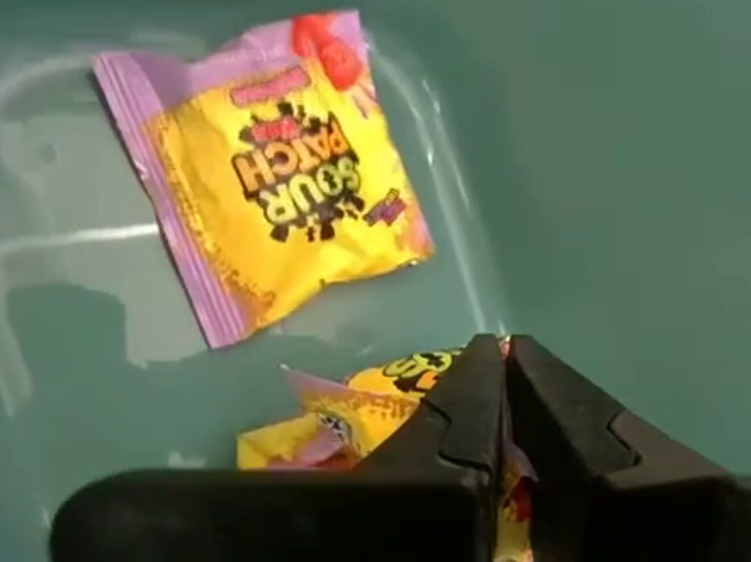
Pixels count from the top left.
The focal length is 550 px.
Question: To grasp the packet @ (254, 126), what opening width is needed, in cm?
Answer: 7.4

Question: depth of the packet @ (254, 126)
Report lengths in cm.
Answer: 15.4

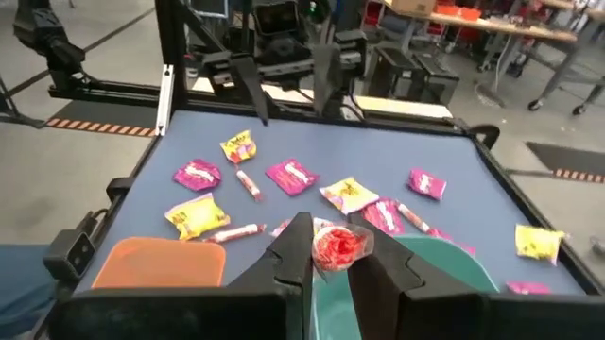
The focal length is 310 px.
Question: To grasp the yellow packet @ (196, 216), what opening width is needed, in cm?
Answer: 6.7

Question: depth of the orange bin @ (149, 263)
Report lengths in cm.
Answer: 37.5

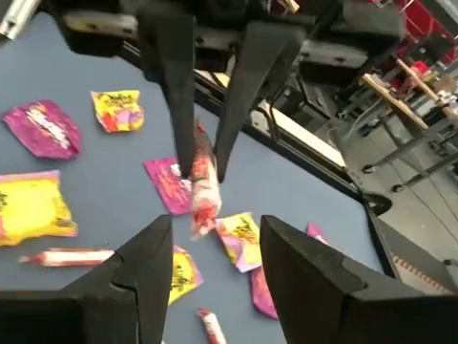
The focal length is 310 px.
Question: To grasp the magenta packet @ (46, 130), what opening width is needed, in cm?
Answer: 7.9

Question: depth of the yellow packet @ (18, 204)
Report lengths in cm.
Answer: 25.6

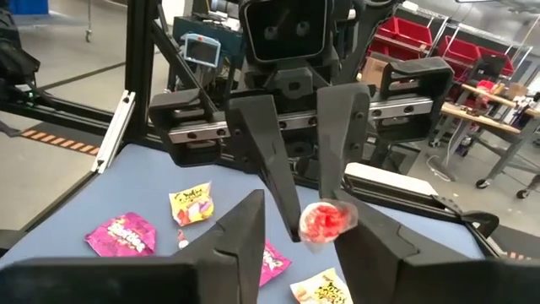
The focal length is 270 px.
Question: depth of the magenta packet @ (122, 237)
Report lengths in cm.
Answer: 34.0

